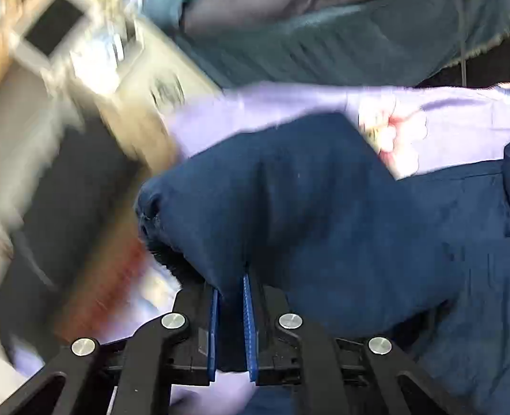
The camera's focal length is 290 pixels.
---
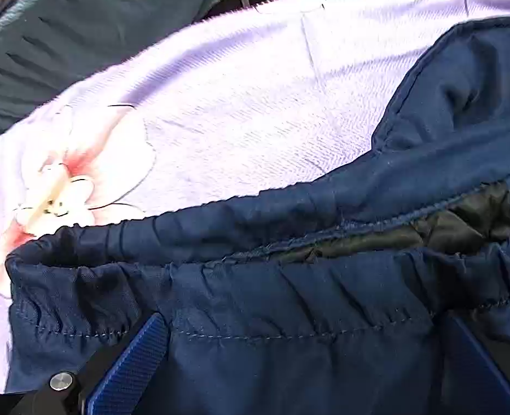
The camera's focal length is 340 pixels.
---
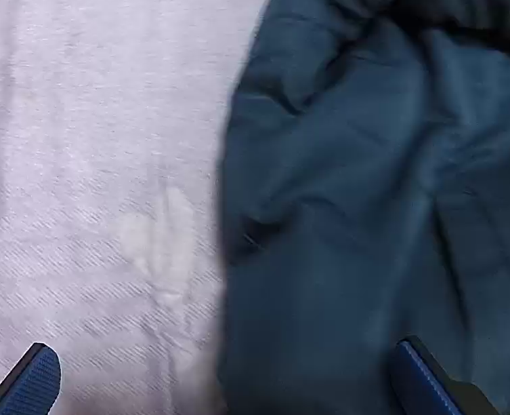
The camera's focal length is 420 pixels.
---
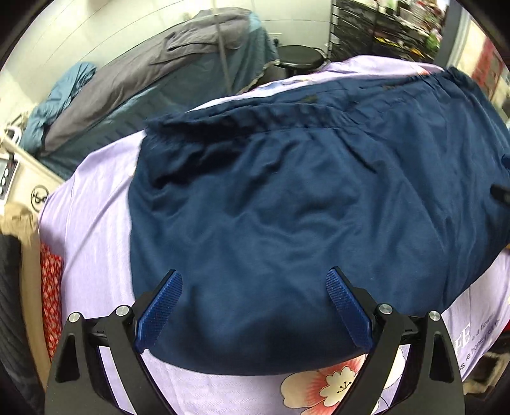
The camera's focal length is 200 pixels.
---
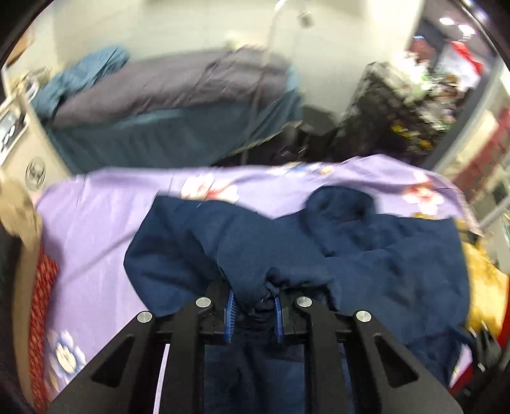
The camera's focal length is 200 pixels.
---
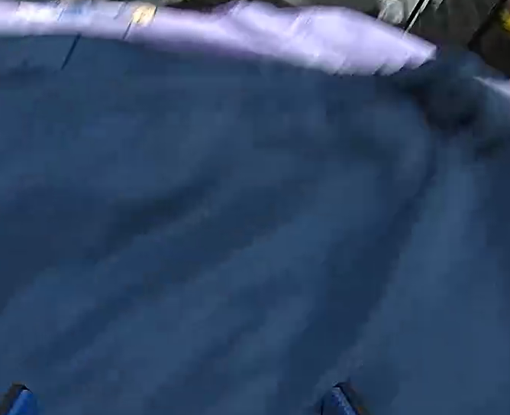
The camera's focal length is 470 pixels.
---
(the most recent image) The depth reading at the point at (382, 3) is 108 centimeters.
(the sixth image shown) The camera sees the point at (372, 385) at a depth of 18 centimeters.
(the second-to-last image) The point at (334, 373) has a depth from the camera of 4 centimeters.
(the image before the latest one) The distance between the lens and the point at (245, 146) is 90 centimeters.
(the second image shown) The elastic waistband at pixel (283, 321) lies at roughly 10 centimeters from the camera.
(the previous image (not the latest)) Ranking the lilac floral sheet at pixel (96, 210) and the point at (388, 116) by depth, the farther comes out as the point at (388, 116).
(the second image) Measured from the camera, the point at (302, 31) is 17 centimeters away.
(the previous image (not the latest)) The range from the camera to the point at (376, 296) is 25 centimeters.
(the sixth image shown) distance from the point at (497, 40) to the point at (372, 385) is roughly 81 centimeters
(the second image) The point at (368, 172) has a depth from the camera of 10 centimeters.
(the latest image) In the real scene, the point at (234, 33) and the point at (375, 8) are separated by 75 centimeters, point to point.
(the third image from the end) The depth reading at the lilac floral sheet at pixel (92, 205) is 29 centimeters.
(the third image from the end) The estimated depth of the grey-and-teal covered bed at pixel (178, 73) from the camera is 56 centimeters.
